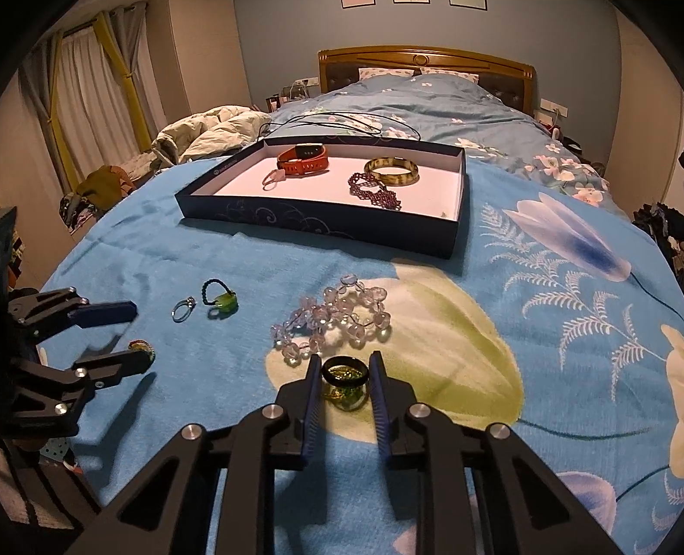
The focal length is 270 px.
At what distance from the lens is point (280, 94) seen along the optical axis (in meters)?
2.265

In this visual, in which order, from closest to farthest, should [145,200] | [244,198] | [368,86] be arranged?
[244,198]
[145,200]
[368,86]

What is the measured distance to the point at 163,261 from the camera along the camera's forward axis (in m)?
0.219

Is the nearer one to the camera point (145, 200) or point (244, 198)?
point (244, 198)

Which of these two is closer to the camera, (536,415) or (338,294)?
(536,415)

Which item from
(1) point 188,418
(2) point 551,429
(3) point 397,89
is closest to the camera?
(2) point 551,429

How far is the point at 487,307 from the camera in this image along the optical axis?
5.76 inches

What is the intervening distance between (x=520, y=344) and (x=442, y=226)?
3.53 inches

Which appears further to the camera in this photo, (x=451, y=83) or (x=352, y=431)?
(x=451, y=83)

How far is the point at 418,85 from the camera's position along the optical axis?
52.71 inches

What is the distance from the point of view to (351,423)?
0.109 m

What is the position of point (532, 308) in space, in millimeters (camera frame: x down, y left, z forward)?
(18, -124, 141)

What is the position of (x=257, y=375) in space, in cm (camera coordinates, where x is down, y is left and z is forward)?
(5.3, 4.6, 13.2)

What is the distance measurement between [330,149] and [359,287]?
0.849 ft

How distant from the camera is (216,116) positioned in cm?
85.2

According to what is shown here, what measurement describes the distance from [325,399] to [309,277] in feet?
0.285

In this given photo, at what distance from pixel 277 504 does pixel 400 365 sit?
92 mm

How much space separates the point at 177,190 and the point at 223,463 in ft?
1.362

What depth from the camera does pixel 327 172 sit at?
30.6cm

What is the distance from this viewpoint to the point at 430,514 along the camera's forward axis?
0.127 ft

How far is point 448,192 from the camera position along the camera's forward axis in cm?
25.2

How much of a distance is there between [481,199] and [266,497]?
0.285m

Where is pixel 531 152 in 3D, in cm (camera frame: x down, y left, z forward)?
(-43.1, -62.5, 64.8)
